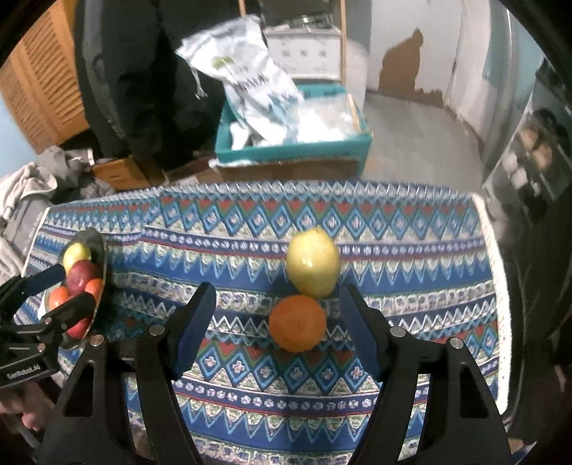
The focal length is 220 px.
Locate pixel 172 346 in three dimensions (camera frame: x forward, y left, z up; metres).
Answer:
(0.066, 0.038, -0.042)

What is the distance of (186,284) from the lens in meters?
0.284

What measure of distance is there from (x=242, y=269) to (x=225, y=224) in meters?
0.076

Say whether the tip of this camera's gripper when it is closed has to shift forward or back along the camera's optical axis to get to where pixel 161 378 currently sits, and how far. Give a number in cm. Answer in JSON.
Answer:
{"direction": "back", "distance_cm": 8.0}

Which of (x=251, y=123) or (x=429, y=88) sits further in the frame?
(x=429, y=88)

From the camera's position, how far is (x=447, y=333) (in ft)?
0.684

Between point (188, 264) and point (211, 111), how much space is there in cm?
43.8

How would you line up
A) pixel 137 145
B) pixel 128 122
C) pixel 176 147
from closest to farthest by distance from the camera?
pixel 128 122, pixel 137 145, pixel 176 147

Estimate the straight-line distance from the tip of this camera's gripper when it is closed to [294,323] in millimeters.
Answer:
100

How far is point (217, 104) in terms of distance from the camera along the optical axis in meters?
0.516

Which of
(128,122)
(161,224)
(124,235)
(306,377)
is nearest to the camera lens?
(306,377)

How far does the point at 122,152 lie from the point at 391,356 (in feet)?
2.695

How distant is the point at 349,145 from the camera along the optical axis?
43.2 centimetres

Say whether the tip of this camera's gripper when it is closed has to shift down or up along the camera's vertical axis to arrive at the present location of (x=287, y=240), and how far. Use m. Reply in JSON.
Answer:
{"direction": "up", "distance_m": 0.024}

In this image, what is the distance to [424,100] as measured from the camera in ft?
3.803

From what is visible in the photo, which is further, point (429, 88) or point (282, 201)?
point (429, 88)

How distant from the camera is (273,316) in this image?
21.9 cm

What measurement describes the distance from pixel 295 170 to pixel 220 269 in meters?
0.298

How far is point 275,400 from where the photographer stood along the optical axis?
20.3 centimetres

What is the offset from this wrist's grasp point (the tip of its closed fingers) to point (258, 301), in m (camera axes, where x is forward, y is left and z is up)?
(0.146, 0.024, -0.054)

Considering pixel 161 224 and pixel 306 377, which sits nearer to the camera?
pixel 306 377

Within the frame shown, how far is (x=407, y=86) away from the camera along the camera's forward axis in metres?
1.110

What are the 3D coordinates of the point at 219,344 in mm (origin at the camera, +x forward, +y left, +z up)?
(246, 72, -143)

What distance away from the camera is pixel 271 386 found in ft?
0.703

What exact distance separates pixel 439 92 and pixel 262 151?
1.637 meters

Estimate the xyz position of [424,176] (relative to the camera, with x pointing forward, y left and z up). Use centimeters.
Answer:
(82.1, -67.5, 25.2)

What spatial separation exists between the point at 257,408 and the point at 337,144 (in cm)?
47.9
